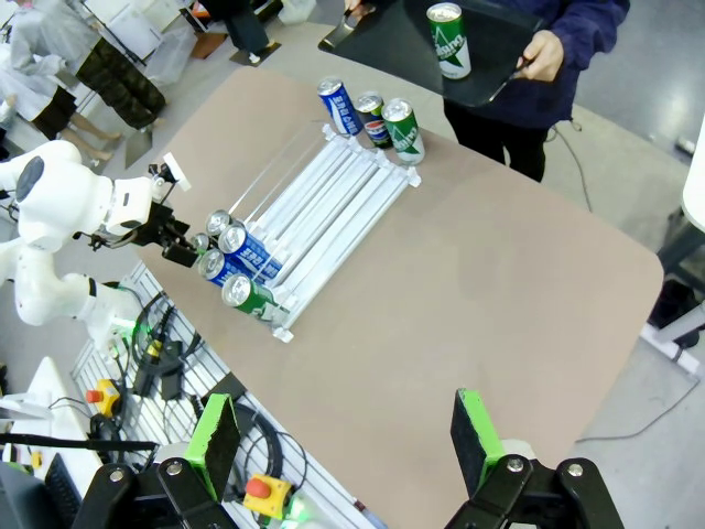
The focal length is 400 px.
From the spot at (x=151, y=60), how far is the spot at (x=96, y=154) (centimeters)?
It's about 101.1 centimeters.
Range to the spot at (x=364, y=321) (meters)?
The camera is 0.659 meters from the spot at (x=364, y=321).
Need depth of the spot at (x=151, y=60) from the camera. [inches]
It's 115.9 inches away.
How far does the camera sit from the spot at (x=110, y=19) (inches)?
It's 112.2 inches away.
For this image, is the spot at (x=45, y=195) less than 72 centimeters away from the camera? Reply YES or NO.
YES.
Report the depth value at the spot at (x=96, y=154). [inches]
108.6 inches from the camera.
